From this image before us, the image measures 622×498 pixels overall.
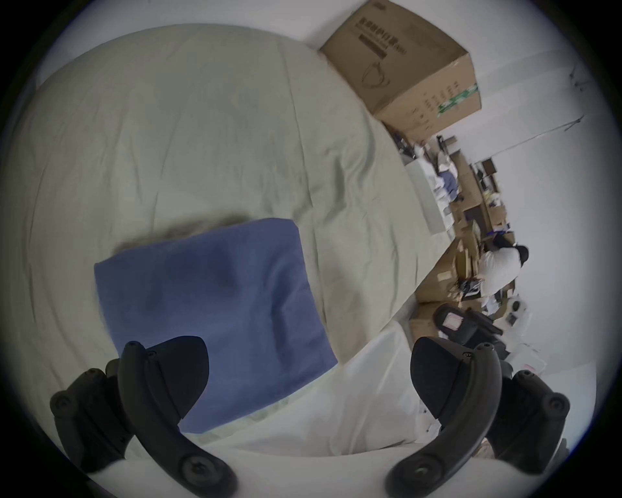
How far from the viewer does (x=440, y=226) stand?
21.63 inches

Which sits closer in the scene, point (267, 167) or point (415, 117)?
point (267, 167)

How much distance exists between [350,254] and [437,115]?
87.2 centimetres

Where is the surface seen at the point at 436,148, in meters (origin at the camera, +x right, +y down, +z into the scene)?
(0.801, -0.650, 0.888)

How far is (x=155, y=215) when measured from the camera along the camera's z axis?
161 mm

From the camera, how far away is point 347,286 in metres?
0.294

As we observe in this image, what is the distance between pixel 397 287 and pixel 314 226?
0.239m

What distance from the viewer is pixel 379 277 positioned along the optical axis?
0.345 meters

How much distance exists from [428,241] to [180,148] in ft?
2.219

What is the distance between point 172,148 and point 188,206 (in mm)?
97

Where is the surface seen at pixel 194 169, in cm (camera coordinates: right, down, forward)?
(-15.4, -10.6, 19.6)

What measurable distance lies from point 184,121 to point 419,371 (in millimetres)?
375

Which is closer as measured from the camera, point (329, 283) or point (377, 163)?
point (329, 283)

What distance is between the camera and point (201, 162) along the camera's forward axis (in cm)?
20.3

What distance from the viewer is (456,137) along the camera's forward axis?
5.167 feet

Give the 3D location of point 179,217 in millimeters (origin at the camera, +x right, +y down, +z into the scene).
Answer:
(-154, -39, 178)

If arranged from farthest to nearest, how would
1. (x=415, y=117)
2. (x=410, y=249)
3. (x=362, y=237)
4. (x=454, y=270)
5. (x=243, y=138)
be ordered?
(x=454, y=270)
(x=415, y=117)
(x=410, y=249)
(x=362, y=237)
(x=243, y=138)

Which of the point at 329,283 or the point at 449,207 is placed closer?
the point at 329,283

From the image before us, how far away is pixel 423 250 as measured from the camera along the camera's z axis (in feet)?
1.613

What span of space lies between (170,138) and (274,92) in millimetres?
258

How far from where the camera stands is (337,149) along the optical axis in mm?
363

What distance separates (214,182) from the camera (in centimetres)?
20.9

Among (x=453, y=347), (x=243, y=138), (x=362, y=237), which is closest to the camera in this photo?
(x=453, y=347)
